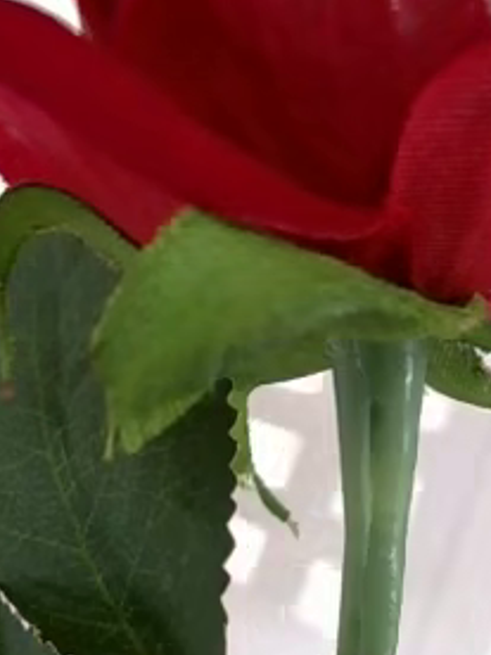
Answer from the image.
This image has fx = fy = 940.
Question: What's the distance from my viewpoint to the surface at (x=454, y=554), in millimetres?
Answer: 188

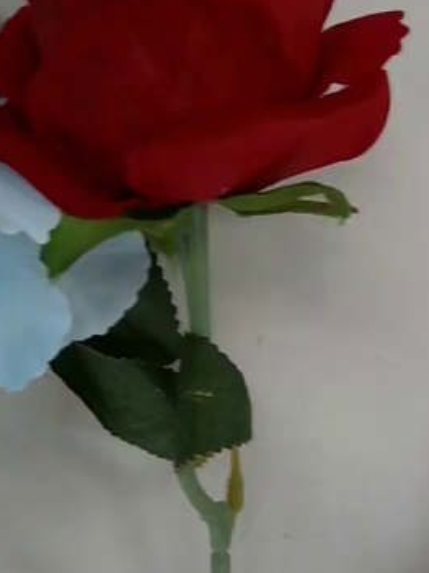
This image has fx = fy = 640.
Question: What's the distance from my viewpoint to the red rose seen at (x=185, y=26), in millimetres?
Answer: 106

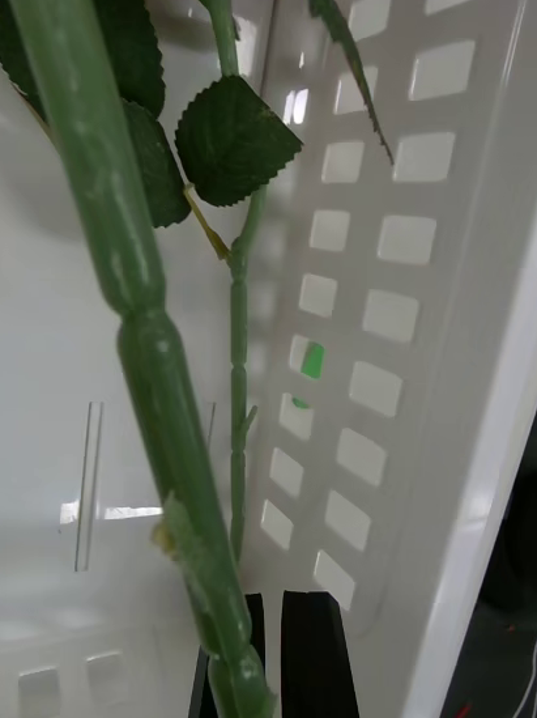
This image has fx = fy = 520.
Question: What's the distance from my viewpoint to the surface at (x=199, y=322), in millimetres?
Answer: 200

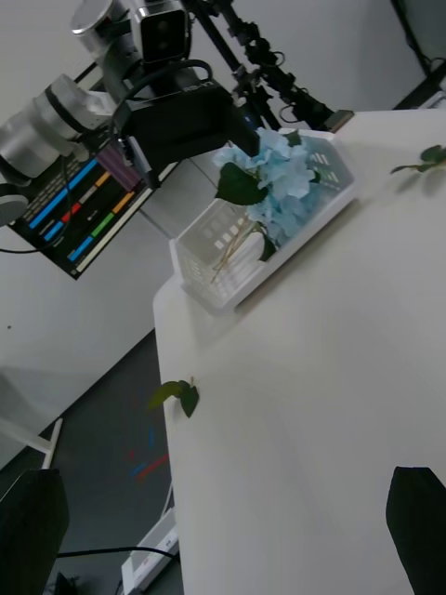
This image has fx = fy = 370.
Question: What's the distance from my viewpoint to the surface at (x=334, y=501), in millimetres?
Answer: 349

